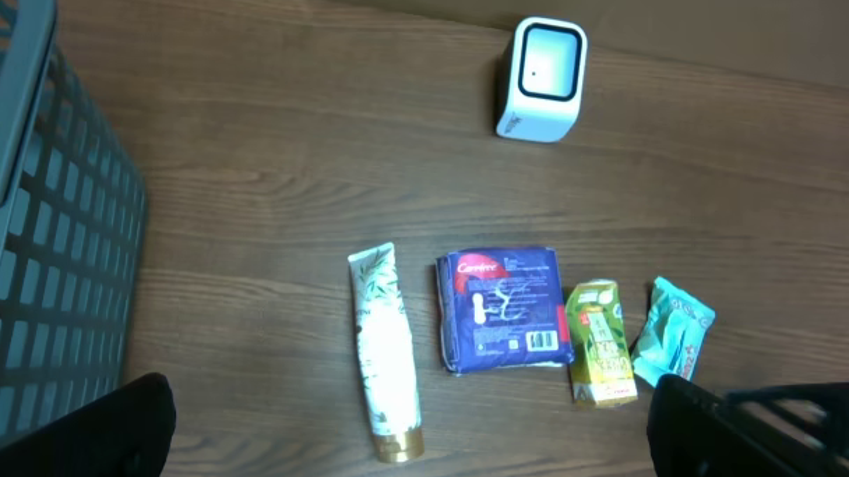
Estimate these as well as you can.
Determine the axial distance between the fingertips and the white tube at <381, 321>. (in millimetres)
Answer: The white tube at <381, 321>: 297 mm.
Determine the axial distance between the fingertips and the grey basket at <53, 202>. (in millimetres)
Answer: The grey basket at <53, 202>: 189 mm.
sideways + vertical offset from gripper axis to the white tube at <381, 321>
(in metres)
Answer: The sideways and vertical offset from the gripper's axis to the white tube at <381, 321> is 0.023 m to the left and 0.197 m down.
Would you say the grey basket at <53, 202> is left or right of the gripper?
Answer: Left!
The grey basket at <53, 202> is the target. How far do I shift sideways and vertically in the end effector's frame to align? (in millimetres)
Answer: Go 218 mm to the left and 30 mm down.
